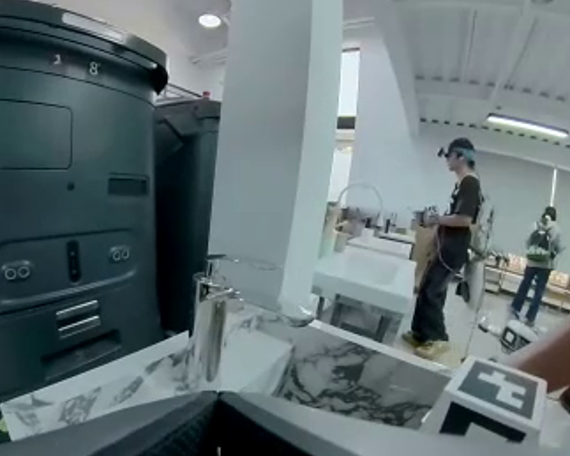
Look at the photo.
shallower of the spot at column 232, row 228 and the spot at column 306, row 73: The spot at column 306, row 73.
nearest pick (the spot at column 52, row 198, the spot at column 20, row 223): The spot at column 20, row 223.
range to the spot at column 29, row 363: 33.2 centimetres.
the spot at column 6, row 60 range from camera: 26.7 centimetres.
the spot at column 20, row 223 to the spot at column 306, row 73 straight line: 63.9 centimetres.
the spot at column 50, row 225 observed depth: 38.0 centimetres.
